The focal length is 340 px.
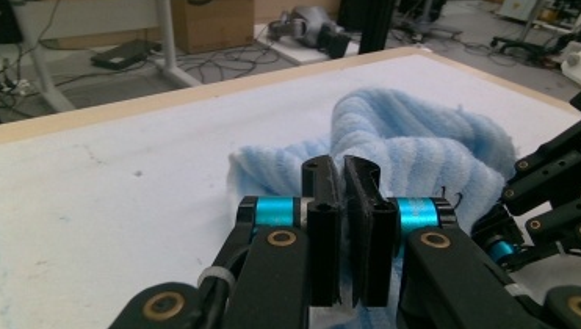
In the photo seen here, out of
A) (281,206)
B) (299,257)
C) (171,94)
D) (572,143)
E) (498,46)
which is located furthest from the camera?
(498,46)

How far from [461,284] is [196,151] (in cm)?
27.2

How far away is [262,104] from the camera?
386 mm

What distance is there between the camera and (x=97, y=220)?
9.06 inches

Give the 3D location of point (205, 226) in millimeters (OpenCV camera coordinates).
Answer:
(-57, 42, 233)

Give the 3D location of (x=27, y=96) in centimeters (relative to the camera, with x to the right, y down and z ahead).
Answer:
(-124.9, -32.3, 165.9)

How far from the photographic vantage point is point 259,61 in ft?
7.58

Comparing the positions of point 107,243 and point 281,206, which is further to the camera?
point 107,243

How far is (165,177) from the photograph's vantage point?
0.27 metres

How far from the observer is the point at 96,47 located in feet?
7.31

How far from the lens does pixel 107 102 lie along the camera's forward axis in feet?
5.59

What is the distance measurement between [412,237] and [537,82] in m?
3.17

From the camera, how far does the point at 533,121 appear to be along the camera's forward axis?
41.8 cm

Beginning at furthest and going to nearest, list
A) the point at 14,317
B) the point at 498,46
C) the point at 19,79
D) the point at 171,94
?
the point at 498,46 > the point at 19,79 > the point at 171,94 > the point at 14,317

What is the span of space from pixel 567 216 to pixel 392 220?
0.16 meters

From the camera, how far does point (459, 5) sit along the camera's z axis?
4159mm

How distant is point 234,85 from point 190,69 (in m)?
1.82

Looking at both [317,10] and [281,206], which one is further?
[317,10]

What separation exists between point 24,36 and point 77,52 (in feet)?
2.58

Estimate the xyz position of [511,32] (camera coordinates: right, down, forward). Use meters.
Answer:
(2.390, -1.433, 3.577)

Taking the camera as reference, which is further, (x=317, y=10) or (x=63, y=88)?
(x=317, y=10)

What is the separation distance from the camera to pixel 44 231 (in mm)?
219

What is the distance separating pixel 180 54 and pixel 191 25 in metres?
0.20
